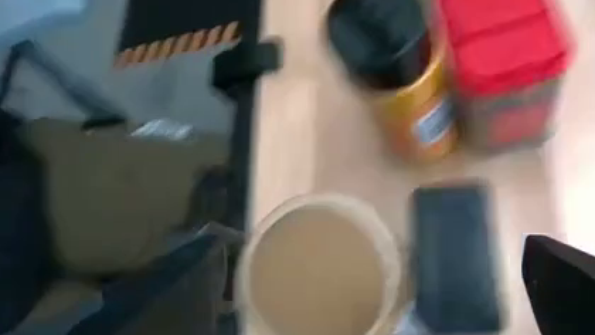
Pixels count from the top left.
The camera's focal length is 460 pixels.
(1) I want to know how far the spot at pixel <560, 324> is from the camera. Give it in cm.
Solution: About 8.7 centimetres.
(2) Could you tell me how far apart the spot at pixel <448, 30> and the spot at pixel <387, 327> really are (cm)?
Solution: About 13.0 centimetres.
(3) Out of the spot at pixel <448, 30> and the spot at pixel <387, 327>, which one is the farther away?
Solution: The spot at pixel <448, 30>.
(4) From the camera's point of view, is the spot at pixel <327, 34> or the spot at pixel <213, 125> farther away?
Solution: The spot at pixel <213, 125>.
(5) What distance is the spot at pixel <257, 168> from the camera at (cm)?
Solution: About 31.7 centimetres.
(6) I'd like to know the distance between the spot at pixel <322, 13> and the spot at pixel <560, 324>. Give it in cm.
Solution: About 29.3 centimetres.
